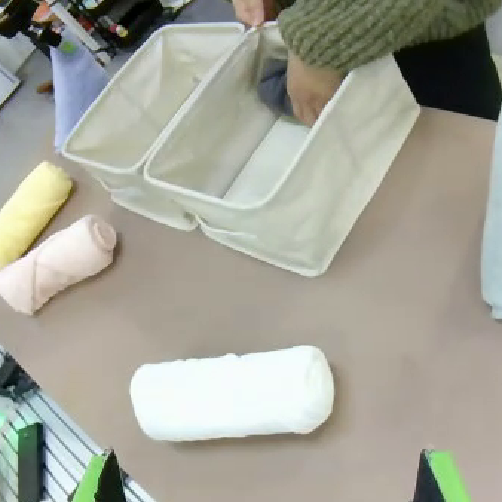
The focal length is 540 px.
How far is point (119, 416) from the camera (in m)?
0.684
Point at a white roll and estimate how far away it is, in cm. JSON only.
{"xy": [278, 391], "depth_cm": 50.7}
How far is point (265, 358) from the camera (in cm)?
52.9
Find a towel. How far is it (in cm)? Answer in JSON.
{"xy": [73, 254], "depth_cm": 77.4}
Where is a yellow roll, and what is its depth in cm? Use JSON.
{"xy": [11, 232], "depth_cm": 88.7}
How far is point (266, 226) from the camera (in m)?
0.553
